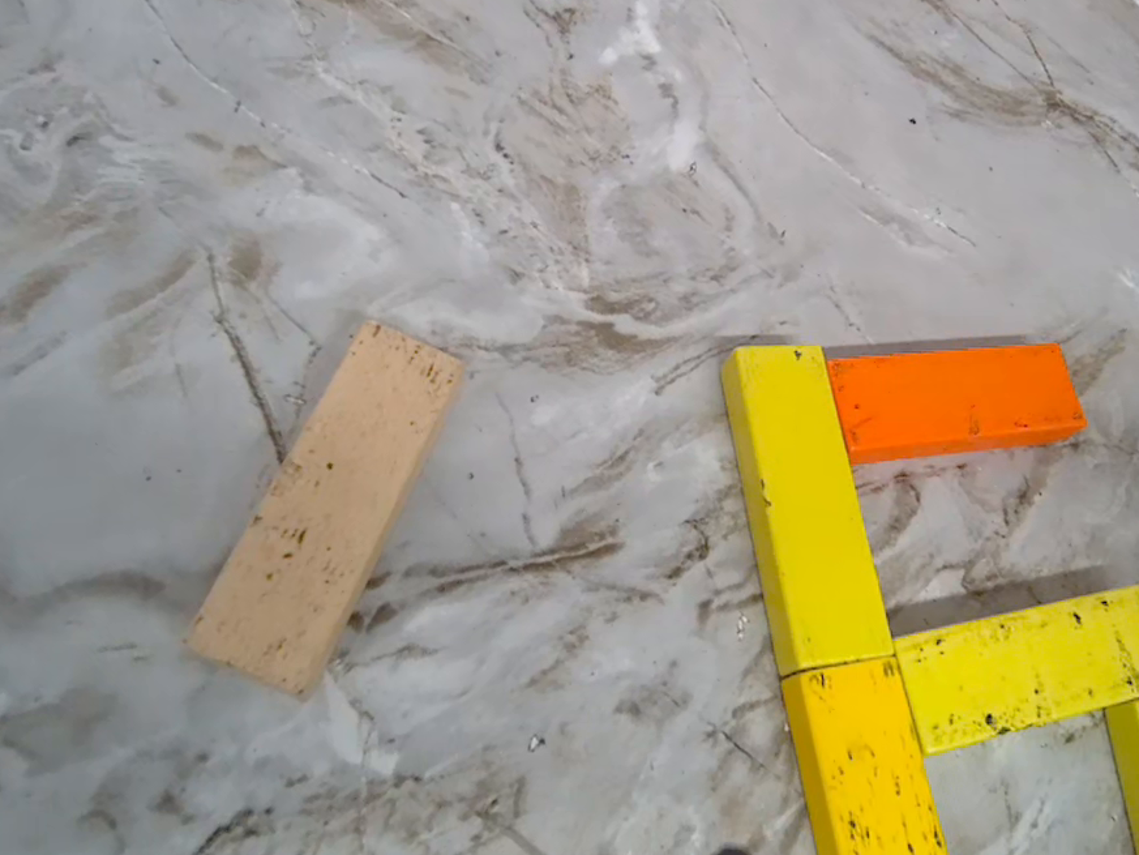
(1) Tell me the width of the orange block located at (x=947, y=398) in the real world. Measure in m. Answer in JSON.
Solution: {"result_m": 0.032}
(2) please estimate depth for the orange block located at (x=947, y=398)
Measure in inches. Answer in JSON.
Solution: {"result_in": 10.9}
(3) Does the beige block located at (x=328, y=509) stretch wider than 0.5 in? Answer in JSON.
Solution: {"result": true}
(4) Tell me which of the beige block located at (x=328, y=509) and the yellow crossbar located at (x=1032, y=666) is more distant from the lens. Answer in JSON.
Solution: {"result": "yellow crossbar"}
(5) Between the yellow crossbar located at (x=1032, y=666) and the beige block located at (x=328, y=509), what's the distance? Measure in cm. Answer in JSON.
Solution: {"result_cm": 19.5}
